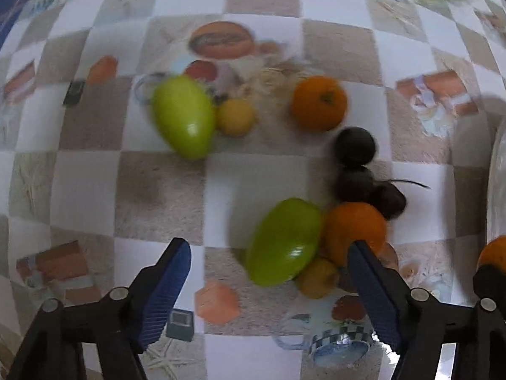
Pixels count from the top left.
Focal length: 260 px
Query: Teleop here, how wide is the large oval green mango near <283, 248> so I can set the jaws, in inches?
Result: 1.4 in
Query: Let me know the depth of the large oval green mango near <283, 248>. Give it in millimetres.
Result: 133 mm
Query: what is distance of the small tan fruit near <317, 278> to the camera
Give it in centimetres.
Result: 13.9 cm
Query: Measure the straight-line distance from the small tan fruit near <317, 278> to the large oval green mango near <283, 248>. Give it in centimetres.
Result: 3.0 cm
